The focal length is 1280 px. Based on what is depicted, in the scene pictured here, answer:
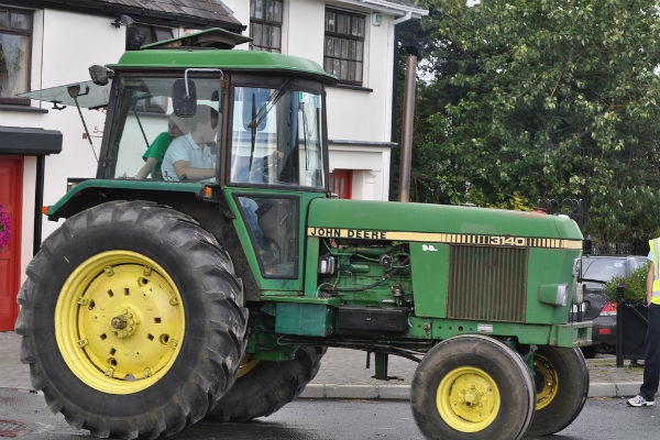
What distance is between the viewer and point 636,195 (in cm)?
2733

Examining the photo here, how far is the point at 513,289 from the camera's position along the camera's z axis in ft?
31.2

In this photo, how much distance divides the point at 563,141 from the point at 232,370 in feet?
63.3

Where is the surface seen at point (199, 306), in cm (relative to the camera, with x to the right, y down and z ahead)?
(-91, 60, 898)

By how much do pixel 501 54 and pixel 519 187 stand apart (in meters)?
3.02

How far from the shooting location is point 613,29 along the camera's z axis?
2631 cm

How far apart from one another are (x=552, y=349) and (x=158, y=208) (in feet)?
11.2

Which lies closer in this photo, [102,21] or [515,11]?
[102,21]

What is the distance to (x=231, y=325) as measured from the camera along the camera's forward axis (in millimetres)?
8938

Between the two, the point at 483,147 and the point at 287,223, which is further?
the point at 483,147

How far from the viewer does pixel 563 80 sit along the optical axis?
27.2 metres

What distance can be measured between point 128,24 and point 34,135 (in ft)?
7.36

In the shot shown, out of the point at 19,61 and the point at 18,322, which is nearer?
the point at 18,322

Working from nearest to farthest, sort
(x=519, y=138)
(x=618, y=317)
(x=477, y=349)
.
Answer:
(x=477, y=349), (x=618, y=317), (x=519, y=138)

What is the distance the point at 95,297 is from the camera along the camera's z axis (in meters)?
9.49

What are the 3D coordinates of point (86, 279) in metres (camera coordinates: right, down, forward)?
(-1.80, 0.44, 9.48)

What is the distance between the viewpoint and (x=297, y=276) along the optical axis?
31.4 ft

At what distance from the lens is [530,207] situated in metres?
27.5

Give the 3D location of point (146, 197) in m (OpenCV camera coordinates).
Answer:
(-1.39, -0.17, 9.73)

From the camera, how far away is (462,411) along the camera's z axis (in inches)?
360

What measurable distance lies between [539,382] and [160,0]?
10.8 meters

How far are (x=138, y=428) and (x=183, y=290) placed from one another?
3.31 feet

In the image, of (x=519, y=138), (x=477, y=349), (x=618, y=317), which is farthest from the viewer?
(x=519, y=138)
